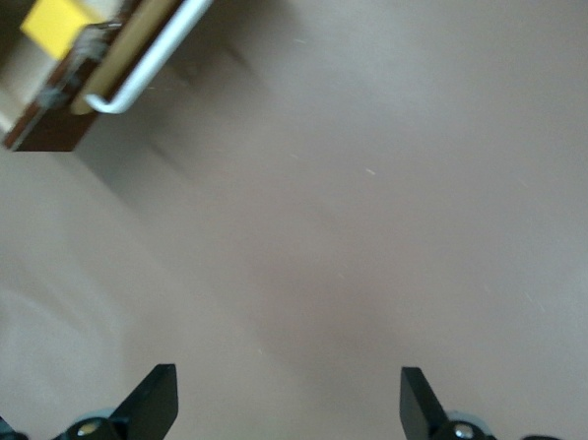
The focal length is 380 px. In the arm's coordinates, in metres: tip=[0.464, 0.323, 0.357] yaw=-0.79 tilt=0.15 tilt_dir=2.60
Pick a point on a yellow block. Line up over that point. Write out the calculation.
Yellow block: at (53, 24)
Spot straight below the gripper: (346, 241)
Gap right in the image ≈ -0.259 m
Gap up in the image ≈ 0.229 m
Image right, in the arm's axes = (cos(yaw), sin(yaw)) = (cos(-0.79), sin(-0.79)) = (0.704, -0.710)
Image up, in the arm's axes = (-sin(yaw), cos(yaw)) = (0.710, 0.704)
Move = gap right × image right + gap up × image up = -0.259 × (0.704, -0.710) + 0.229 × (0.710, 0.704) = (-0.020, 0.345) m
Goal = tip + move = (0.464, 0.323) + (-0.020, 0.345) = (0.444, 0.668) m
Distance to move = √((-0.020)² + 0.345²) = 0.346 m
Lined up before moving (within 0.02 m)? 0.346 ≥ 0.02, so no
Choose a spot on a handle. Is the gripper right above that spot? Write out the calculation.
Handle: at (130, 88)
Spot straight below the gripper: (346, 241)
Gap right in the image ≈ -0.199 m
Gap up in the image ≈ 0.174 m
Image right, in the arm's axes = (cos(yaw), sin(yaw)) = (cos(-0.79), sin(-0.79)) = (0.704, -0.710)
Image up, in the arm's axes = (-sin(yaw), cos(yaw)) = (0.710, 0.704)
Move = gap right × image right + gap up × image up = -0.199 × (0.704, -0.710) + 0.174 × (0.710, 0.704) = (-0.017, 0.264) m
Goal = tip + move = (0.464, 0.323) + (-0.017, 0.264) = (0.447, 0.587) m
Distance to move = √((-0.017)² + 0.264²) = 0.265 m
Lined up (within 0.02 m)? 0.265 ≥ 0.02, so no
